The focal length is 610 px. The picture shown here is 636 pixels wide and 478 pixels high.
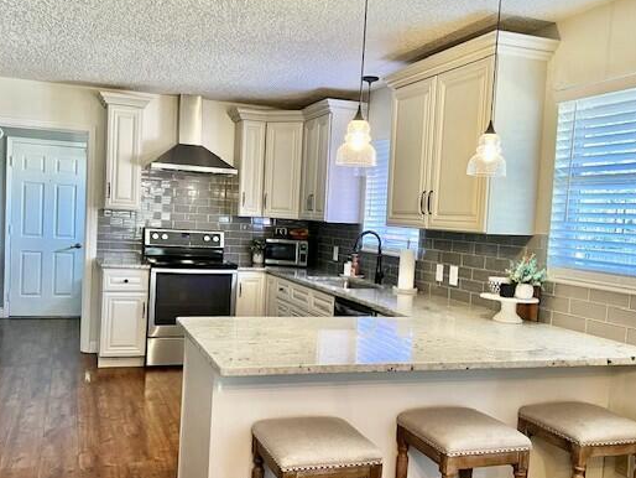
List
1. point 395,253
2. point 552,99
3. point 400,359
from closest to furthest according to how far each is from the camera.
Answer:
1. point 400,359
2. point 552,99
3. point 395,253

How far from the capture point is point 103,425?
3671mm

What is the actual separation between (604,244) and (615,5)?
1.06 metres

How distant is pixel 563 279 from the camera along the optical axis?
9.68 feet

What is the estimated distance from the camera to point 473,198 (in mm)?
3152

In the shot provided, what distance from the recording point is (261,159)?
18.3 ft

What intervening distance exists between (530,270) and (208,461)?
5.88ft

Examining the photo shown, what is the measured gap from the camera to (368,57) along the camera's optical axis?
398cm

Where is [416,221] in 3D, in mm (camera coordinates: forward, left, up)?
(3606, -570, 103)

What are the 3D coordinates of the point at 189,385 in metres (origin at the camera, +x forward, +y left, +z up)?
(2.51, 0.53, -0.61)

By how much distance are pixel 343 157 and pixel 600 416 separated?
58.3 inches

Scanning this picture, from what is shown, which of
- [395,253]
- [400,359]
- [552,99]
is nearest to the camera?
[400,359]

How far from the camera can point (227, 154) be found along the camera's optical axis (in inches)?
226

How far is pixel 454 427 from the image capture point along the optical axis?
2.08 metres

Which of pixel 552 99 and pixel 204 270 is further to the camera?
pixel 204 270

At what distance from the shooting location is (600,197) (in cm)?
280

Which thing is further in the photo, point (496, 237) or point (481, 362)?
point (496, 237)

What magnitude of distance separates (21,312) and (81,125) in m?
2.96

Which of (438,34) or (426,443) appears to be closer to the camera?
(426,443)

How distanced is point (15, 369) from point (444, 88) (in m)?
3.88

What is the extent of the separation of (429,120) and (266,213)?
2.37m

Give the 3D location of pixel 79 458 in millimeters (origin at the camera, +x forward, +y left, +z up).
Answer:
(3154, 1259, -1161)

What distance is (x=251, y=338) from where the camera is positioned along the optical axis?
2.28 m
